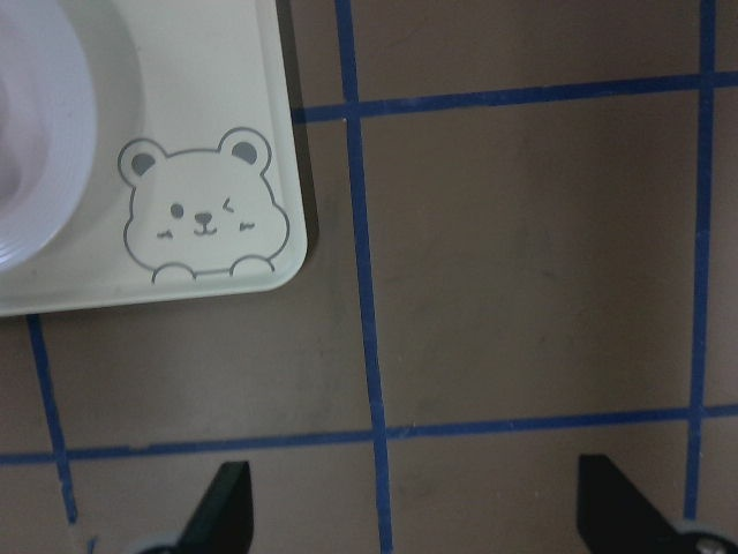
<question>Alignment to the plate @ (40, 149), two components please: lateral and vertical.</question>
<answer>left 23.7cm; up 12.6cm</answer>
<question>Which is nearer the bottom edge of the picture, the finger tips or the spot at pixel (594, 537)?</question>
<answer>the spot at pixel (594, 537)</answer>
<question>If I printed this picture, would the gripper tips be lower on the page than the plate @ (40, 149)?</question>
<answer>yes</answer>
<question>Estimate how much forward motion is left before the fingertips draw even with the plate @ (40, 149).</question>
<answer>21.3cm</answer>
